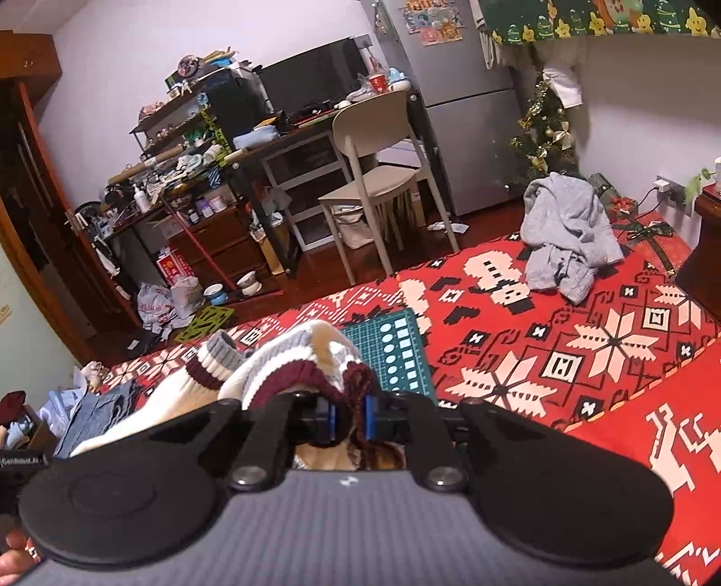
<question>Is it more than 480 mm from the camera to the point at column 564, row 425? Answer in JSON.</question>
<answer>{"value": false}</answer>
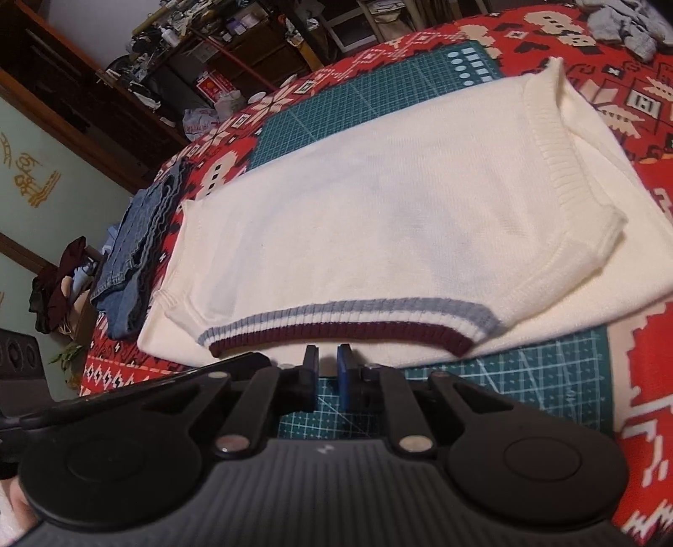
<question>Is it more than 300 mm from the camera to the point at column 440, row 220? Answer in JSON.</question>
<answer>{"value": false}</answer>
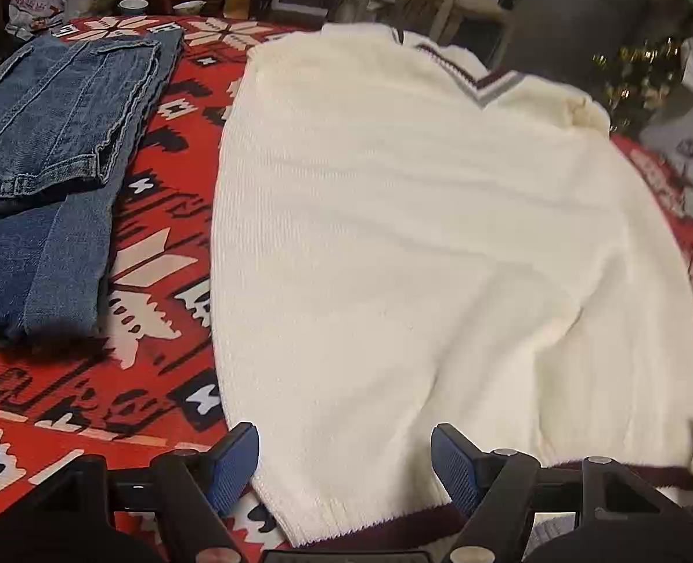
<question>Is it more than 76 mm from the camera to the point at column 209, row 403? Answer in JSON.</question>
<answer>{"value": true}</answer>
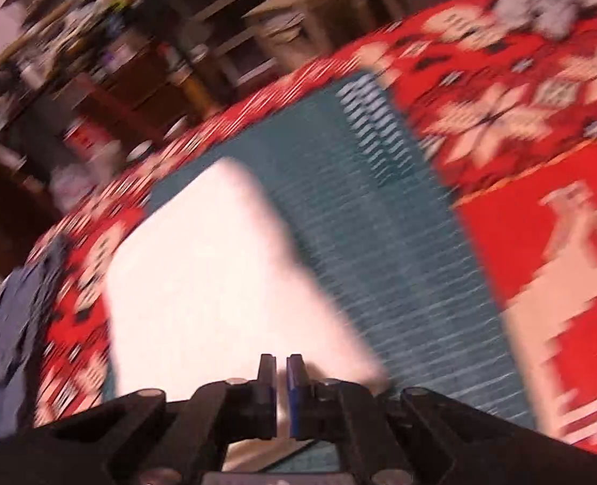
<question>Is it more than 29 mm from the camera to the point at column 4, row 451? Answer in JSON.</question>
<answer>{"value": true}</answer>
